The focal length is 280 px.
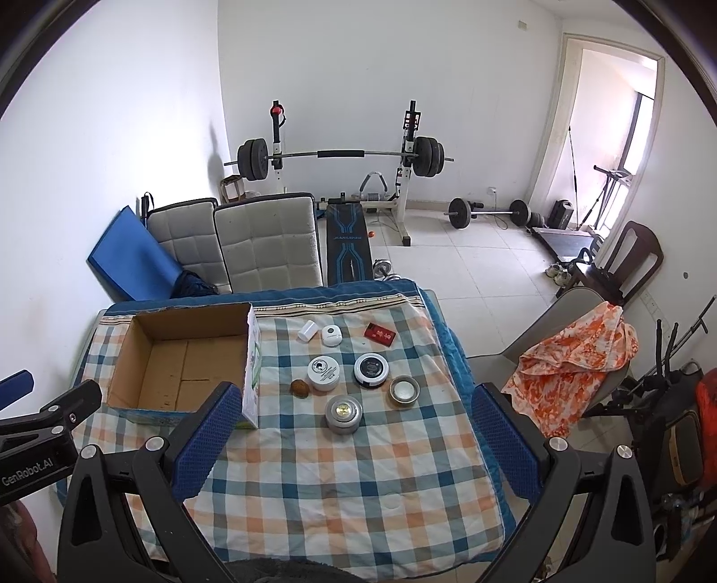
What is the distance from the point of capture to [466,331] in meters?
1.59

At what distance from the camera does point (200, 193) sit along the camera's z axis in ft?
5.05

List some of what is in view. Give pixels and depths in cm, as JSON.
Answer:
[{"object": "white lidded jar", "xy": [323, 372], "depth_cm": 55.6}, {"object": "shallow gold-rimmed tin", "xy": [404, 390], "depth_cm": 54.7}, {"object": "silver round tin", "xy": [343, 414], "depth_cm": 48.3}, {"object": "black-lidded jar", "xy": [371, 370], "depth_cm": 57.4}, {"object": "small white cylinder", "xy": [307, 331], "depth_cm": 64.2}, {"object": "flat red packet", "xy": [380, 334], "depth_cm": 64.9}]

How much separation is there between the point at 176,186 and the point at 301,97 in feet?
3.97

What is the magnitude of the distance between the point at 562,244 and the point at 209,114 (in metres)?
3.40

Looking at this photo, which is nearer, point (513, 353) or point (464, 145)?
point (513, 353)

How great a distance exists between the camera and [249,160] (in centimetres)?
160.8

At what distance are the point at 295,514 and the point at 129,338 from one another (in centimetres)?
54.1

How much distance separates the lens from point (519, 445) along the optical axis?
7.1 cm

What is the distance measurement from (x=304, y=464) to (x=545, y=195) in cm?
325.6

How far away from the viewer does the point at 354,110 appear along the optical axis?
5.955ft

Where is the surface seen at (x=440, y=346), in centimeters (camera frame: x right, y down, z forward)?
(19.6, 9.7, 61.8)

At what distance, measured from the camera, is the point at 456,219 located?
2.32m

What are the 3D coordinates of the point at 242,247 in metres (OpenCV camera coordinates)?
(-0.445, -0.226, 1.002)

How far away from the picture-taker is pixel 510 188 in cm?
240.7

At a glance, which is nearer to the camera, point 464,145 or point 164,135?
point 164,135

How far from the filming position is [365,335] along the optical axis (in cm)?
65.5
